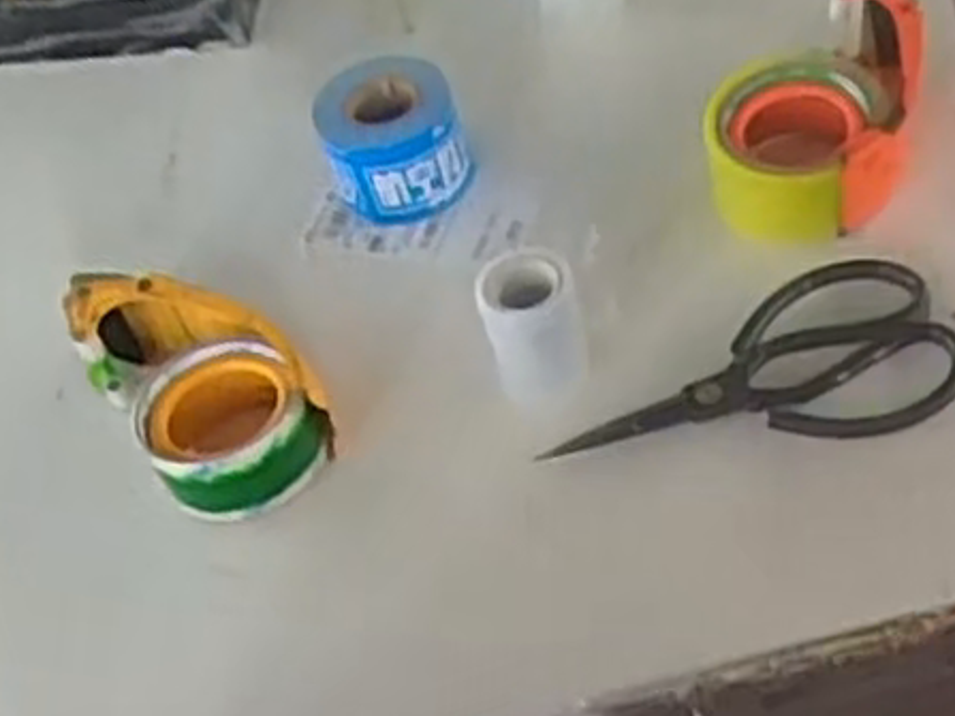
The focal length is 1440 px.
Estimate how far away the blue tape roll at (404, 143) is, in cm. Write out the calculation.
Endpoints: (370, 60), (421, 225)
Physical span ≈ 9.7 cm
Span in the image = sqrt((421 - 370)^2 + (225 - 60)^2) = 173 px
Depth = focal length * physical span / span in the image = 1440 * 9.7 / 173 = 80.7 cm
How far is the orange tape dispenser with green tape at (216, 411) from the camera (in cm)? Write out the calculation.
Endpoints: (97, 273), (265, 511)
Physical span ≈ 14.5 cm
Span in the image = sqrt((265 - 97)^2 + (511 - 273)^2) = 291 px
Depth = focal length * physical span / span in the image = 1440 * 14.5 / 291 = 71.8 cm
